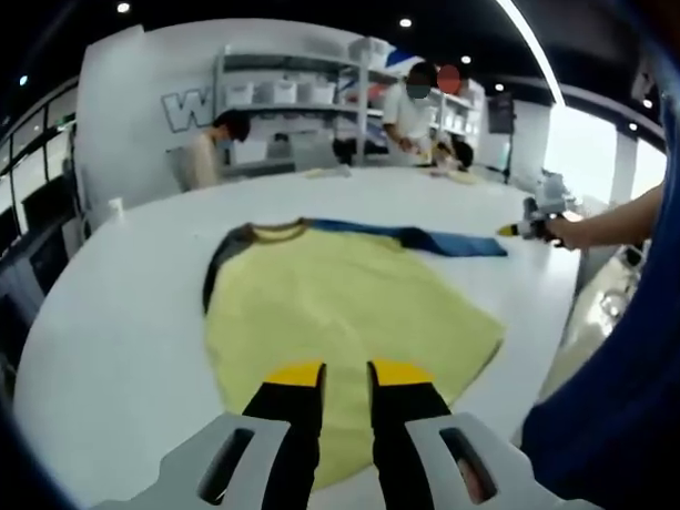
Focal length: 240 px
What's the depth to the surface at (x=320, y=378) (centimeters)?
8.9 cm
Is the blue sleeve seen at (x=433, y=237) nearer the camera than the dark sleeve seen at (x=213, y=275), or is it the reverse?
the dark sleeve
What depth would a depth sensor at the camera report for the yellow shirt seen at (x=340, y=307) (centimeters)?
28.8 cm
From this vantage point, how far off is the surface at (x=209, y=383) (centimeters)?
18.2 cm
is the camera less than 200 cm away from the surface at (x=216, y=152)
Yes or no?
yes
